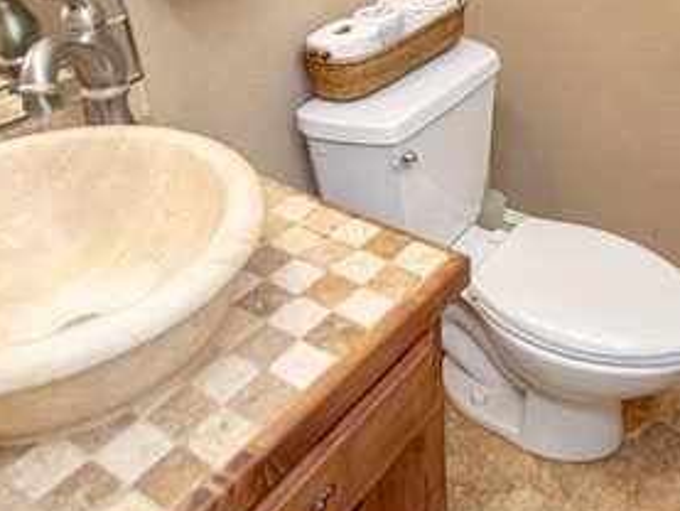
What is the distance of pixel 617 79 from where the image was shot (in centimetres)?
154

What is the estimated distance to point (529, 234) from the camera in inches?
56.0

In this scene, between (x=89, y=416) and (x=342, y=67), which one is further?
(x=342, y=67)

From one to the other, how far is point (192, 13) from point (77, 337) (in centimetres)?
67

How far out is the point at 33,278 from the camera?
881 millimetres

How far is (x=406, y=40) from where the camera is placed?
1246mm

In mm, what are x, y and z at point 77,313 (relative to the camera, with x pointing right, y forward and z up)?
(-280, 862, -60)

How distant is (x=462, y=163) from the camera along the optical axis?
1380mm

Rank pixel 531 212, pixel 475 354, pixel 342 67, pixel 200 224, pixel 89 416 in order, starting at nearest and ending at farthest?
pixel 89 416 < pixel 200 224 < pixel 342 67 < pixel 475 354 < pixel 531 212

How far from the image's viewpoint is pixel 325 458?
734mm

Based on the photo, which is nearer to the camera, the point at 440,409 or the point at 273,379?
the point at 273,379

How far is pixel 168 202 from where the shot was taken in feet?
2.77

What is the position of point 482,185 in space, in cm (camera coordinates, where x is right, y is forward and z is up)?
(31, 147, 15)

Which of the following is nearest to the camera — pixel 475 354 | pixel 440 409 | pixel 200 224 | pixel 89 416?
pixel 89 416

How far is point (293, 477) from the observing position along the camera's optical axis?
0.71 meters

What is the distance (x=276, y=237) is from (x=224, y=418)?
28cm

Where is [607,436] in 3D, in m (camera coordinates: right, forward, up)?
(0.58, 1.45, -0.39)

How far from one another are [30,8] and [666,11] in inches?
46.5

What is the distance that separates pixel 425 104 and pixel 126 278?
59cm

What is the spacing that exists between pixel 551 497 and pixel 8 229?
1.13m

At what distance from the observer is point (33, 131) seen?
1008 millimetres

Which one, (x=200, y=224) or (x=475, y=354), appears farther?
(x=475, y=354)

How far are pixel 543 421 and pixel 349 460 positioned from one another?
0.83 m
